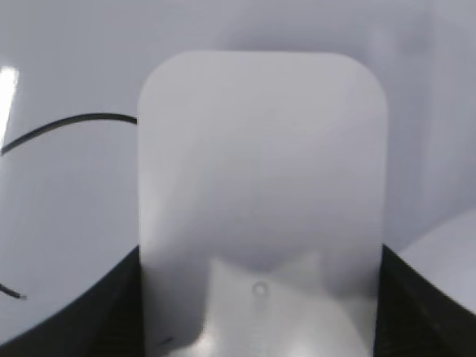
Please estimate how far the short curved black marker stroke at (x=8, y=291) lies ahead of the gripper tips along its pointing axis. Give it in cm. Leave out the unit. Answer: 2.3
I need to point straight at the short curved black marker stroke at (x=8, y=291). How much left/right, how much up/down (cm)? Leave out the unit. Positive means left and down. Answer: (+9.4, +2.7)
